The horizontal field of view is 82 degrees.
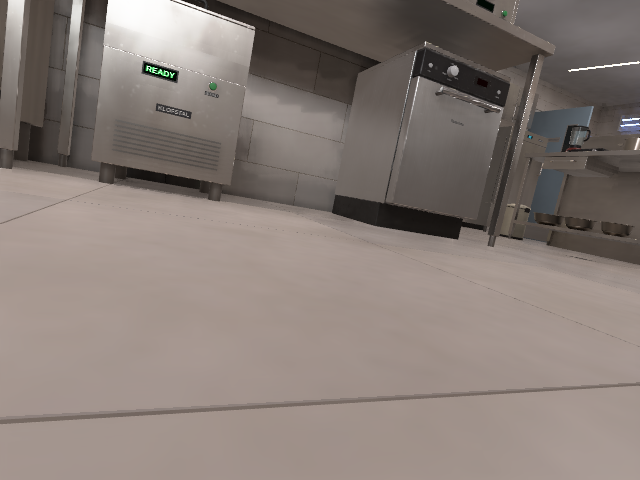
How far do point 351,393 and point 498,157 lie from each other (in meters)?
5.507

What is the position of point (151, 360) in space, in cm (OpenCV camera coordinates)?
(-7.8, 5.6, 17.1)

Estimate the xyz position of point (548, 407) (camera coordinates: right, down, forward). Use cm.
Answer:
(12.4, 9.1, 20.1)

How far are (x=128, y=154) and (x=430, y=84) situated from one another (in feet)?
3.605

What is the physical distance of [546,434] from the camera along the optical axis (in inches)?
6.80

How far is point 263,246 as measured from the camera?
0.535 metres

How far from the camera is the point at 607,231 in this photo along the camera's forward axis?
124.01 inches

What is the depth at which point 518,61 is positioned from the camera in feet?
5.486

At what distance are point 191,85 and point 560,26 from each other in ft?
16.051

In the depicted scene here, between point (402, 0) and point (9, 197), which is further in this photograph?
point (402, 0)

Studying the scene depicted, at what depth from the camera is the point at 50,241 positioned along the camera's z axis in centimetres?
34.2

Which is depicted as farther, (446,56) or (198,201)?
(446,56)

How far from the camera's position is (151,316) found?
0.220 m

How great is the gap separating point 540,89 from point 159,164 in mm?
6539

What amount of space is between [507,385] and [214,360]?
16.9 centimetres

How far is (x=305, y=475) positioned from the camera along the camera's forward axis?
0.393 ft

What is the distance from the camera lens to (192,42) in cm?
110.3

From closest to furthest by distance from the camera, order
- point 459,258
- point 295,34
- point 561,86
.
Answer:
1. point 459,258
2. point 295,34
3. point 561,86

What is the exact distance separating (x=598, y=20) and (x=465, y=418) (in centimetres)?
544.7

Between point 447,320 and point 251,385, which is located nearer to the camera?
point 251,385

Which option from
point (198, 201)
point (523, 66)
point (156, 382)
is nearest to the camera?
point (156, 382)

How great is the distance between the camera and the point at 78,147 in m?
1.557

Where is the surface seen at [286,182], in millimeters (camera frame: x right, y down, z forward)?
(-174, -299, 1924)
